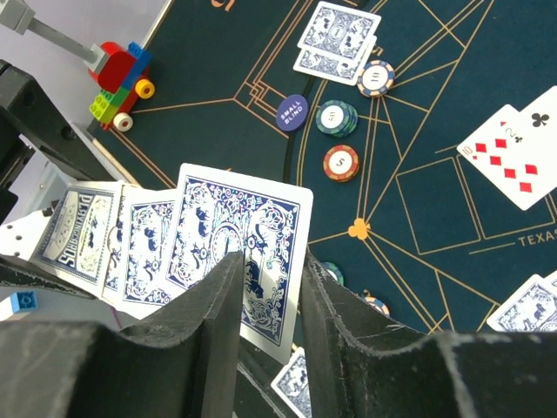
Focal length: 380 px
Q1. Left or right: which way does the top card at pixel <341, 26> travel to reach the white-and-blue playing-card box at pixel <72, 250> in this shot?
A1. Left

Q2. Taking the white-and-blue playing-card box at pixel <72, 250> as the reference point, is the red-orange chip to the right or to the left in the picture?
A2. Right

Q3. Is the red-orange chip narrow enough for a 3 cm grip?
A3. No

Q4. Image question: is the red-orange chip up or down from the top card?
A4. Down

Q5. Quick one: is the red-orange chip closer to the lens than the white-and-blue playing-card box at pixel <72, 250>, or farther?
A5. Farther

